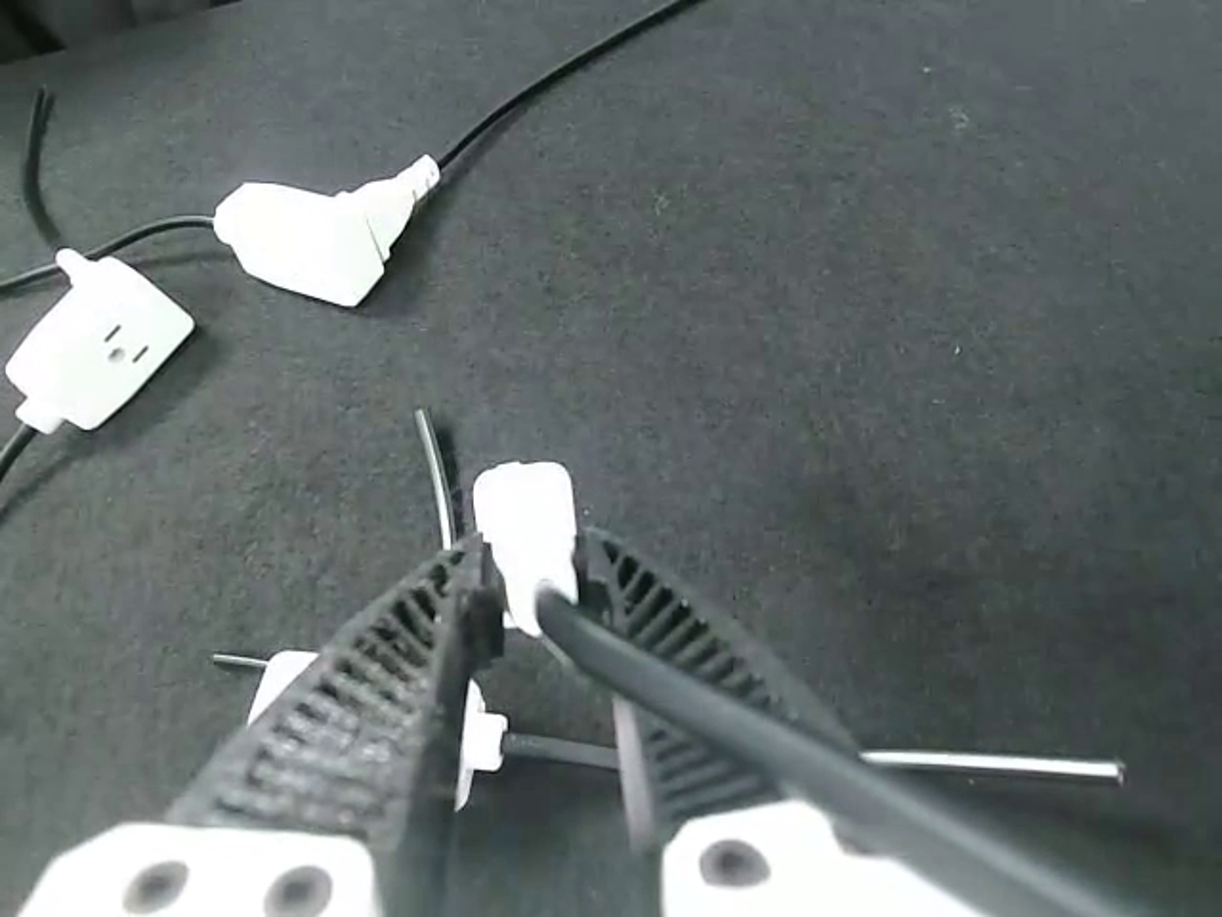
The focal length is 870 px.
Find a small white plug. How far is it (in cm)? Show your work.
Location: (319, 247)
Edge pixels: (325, 195), (342, 304)
Span in pixels = √((342 − 325)² + (304 − 195)²) = 110 px
Real span ≈ 3.4 cm
Depth = focal length × real span / span in pixels = 870 × 3.4 / 110 = 26.9 cm
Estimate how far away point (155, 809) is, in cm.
21.5
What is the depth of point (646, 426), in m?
0.240
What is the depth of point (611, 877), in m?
0.187
